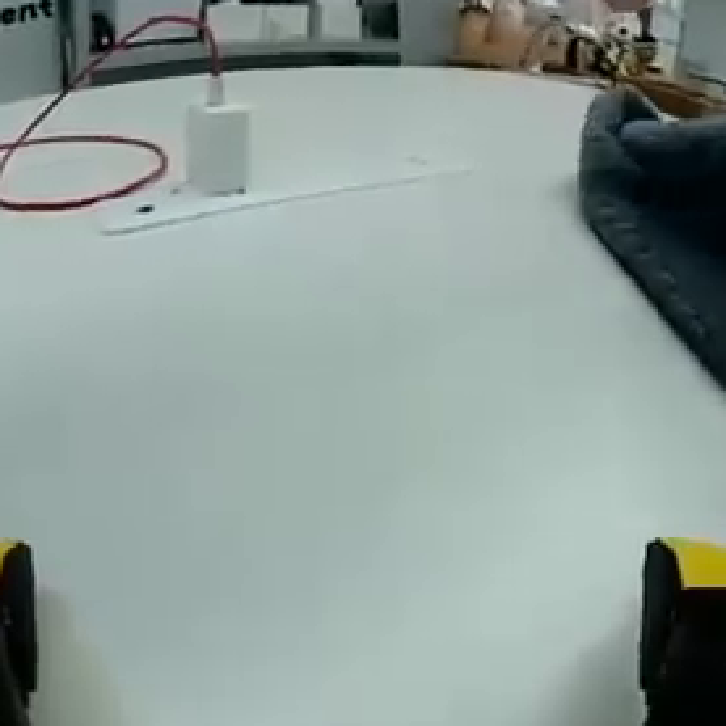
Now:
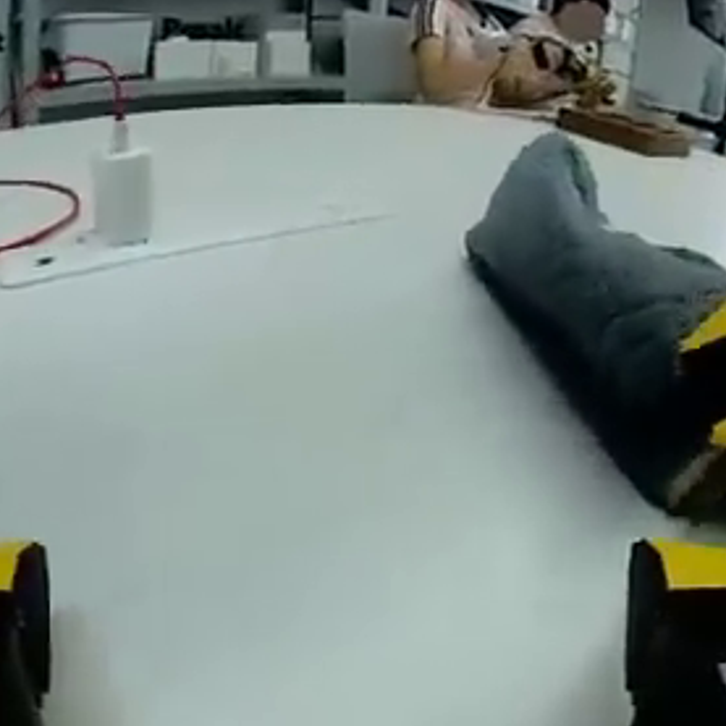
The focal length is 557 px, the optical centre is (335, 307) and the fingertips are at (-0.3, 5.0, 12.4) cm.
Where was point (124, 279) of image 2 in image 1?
[231, 225]
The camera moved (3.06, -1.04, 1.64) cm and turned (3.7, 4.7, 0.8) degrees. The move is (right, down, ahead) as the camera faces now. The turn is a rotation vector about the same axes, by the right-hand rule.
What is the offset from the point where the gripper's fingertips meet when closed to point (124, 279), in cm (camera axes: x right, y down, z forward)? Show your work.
In image 1: (231, 225)
Lens distortion: too large to triangulate
Estimated depth ~ 29.3 cm
Right of the camera ~ -11.7 cm
Down from the camera ~ -1.6 cm
From the fingertips = (right, down, depth) - fingertips = (-11.7, -1.6, 29.3) - (-0.3, 5.0, 12.4) = (-11.4, -6.6, 16.9) cm
If I closed now, would that point be between the fingertips? no
